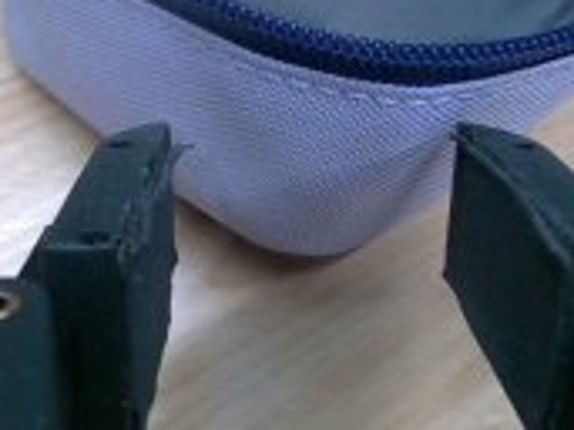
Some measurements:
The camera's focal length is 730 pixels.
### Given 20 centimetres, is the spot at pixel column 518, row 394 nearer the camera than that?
Yes.

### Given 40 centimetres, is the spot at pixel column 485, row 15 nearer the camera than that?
Yes.

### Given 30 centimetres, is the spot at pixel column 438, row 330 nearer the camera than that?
Yes.

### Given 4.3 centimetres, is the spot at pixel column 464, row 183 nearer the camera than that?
No.

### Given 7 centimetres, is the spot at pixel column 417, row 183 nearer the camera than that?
No.

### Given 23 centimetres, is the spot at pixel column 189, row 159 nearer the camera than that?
Yes.

